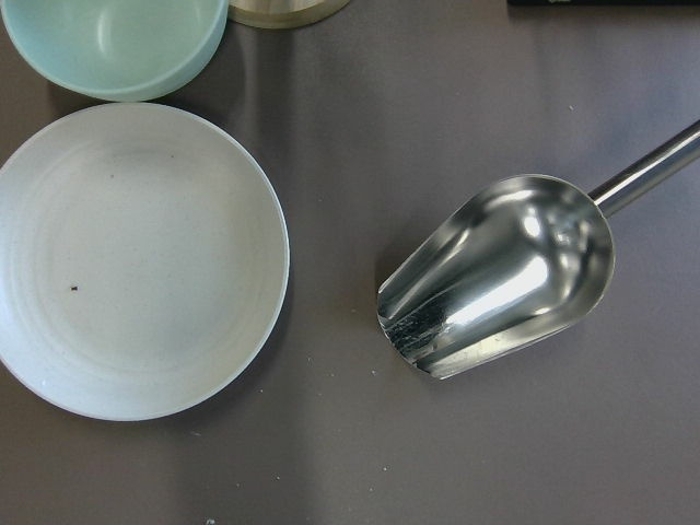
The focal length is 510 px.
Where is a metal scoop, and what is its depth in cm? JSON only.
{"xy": [516, 267], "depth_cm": 31.9}
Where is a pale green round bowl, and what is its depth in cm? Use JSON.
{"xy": [107, 49], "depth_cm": 34.6}
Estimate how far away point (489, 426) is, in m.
0.338
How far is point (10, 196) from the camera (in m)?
0.326
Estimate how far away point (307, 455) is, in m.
0.336
